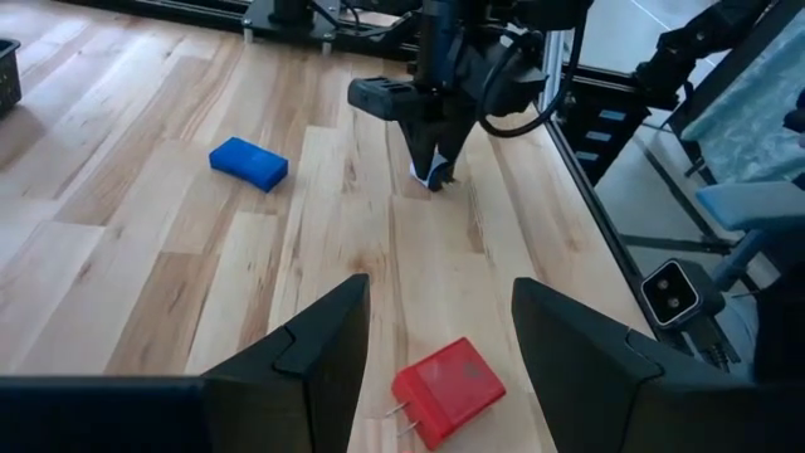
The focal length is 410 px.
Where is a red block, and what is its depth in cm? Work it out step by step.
Location: (447, 388)
Opposite edges: (408, 417), (482, 359)
Apparent span = sqrt((482 - 408)**2 + (417 - 359)**2) = 94 px
Physical span ~ 5.9 cm
Depth = focal length * physical span / apparent span = 410 * 5.9 / 94 = 25.7 cm
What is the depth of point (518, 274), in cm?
36.1
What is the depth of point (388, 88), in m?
0.312
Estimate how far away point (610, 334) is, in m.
0.073
